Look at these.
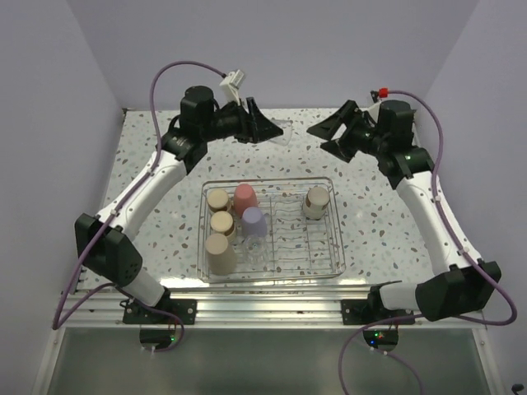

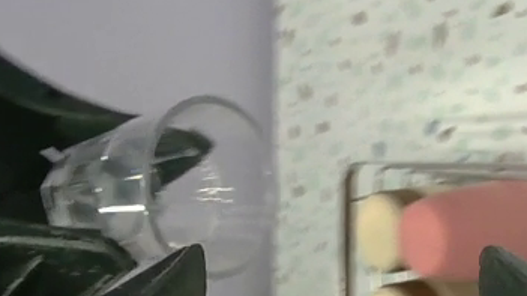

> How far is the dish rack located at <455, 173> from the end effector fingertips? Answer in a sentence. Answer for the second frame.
The gap between the jaw tips and the dish rack located at <455, 173> is about 426 mm.
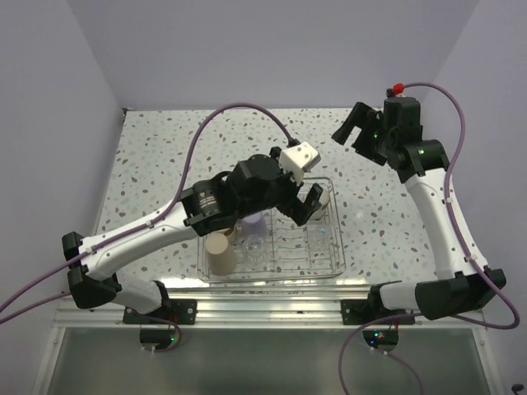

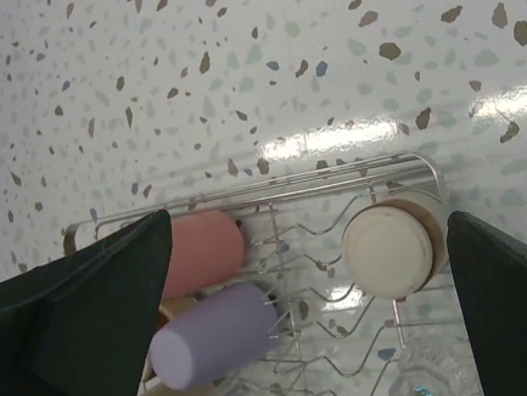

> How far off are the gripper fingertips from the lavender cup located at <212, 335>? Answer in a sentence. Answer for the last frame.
From the end effector fingertips to the lavender cup located at <212, 335> it is 301 mm.
